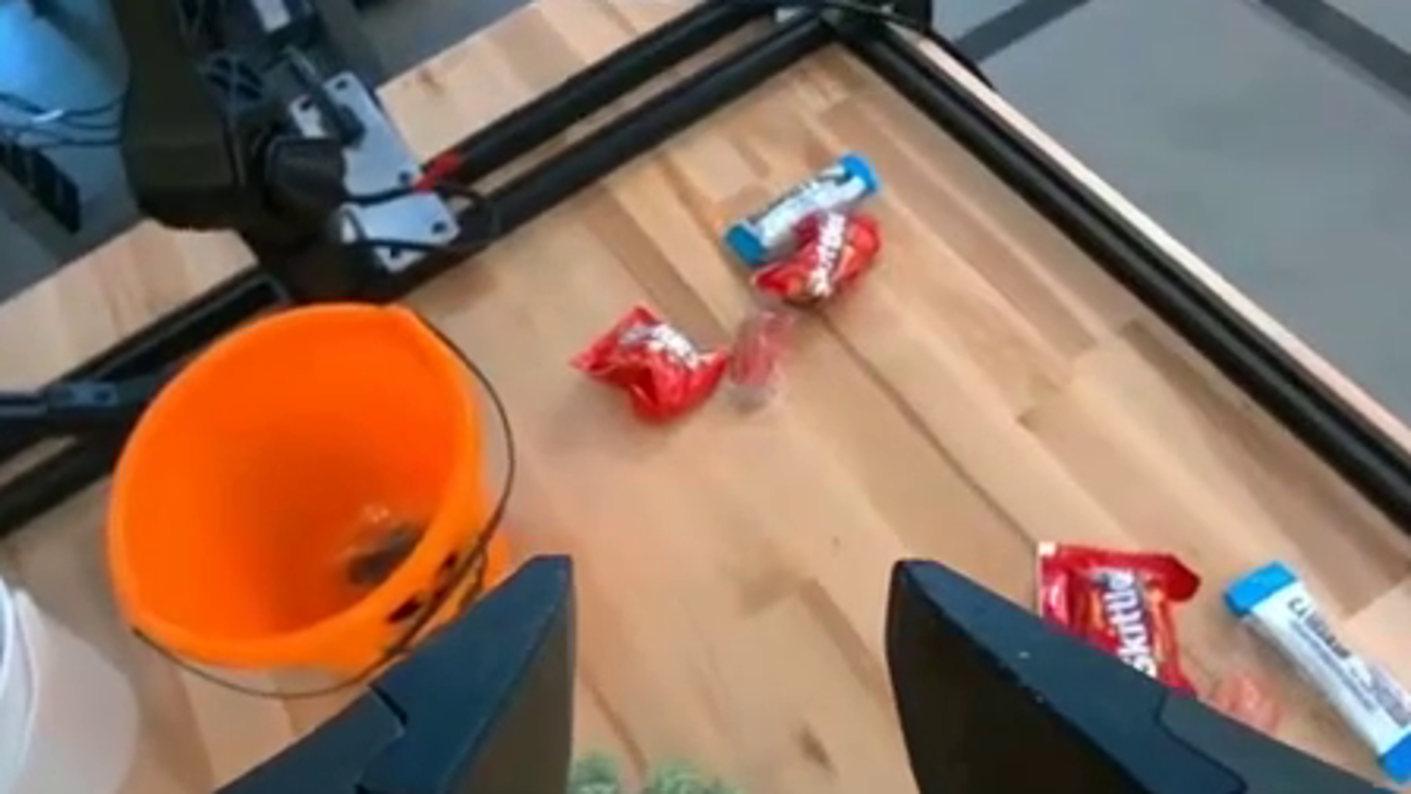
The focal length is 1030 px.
**Would turning the camera right swing it away from or toward the orange bucket at (307,436)?
1) away from
2) toward**
1

**If the orange bucket at (307,436) gets towed away from the middle of the image, which side goes first, right or left?
1) left
2) right**
1

